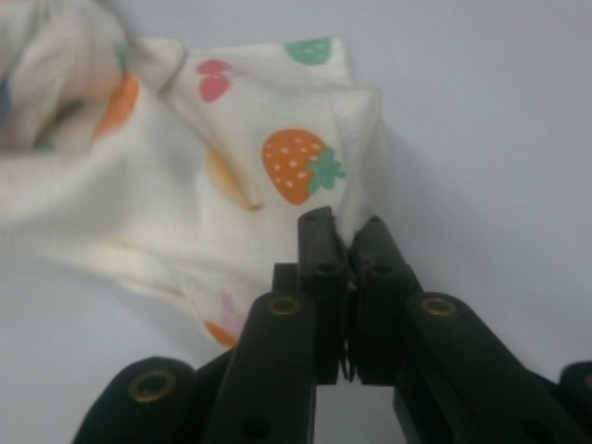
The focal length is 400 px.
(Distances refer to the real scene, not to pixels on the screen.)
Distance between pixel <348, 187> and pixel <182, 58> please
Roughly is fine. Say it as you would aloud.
twelve centimetres
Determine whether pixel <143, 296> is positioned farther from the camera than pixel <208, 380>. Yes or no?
yes
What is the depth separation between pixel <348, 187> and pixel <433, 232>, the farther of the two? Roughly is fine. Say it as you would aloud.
four centimetres
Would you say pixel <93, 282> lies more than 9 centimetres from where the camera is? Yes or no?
yes
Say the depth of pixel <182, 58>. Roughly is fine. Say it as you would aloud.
eighteen centimetres
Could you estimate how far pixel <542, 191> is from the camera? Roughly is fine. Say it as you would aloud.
fifteen centimetres
